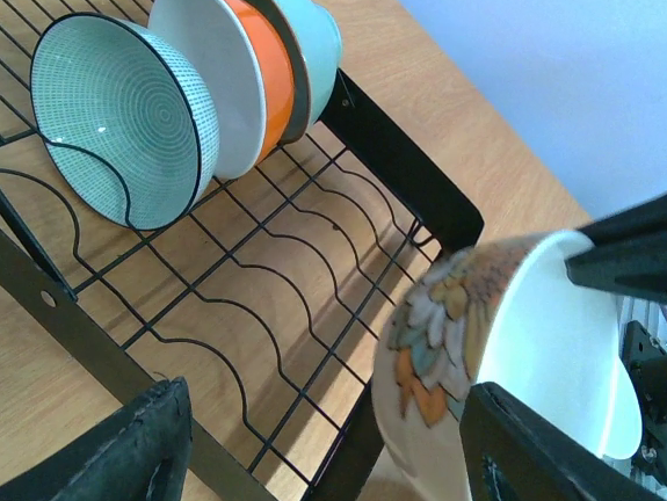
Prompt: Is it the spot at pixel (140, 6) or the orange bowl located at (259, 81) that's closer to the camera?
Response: The orange bowl located at (259, 81).

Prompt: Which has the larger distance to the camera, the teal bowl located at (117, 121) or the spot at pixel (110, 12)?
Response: The spot at pixel (110, 12).

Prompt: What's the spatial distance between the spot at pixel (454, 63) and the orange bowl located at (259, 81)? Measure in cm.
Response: 54.2 centimetres.

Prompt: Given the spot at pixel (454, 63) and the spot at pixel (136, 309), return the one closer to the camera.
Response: The spot at pixel (136, 309).

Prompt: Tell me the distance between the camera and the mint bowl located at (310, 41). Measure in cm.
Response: 28.9 centimetres.

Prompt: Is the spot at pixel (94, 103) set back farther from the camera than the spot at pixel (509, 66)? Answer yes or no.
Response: No.

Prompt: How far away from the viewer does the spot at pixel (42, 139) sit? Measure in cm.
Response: 27.2 centimetres.

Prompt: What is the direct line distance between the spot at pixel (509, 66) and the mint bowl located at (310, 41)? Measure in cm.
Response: 51.7 centimetres.

